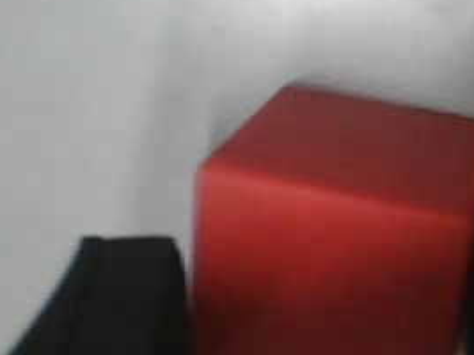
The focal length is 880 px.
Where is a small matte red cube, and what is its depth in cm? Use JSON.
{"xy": [338, 206], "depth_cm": 10.7}
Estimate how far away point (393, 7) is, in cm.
12.9
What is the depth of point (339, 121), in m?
0.127
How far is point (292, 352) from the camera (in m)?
0.112
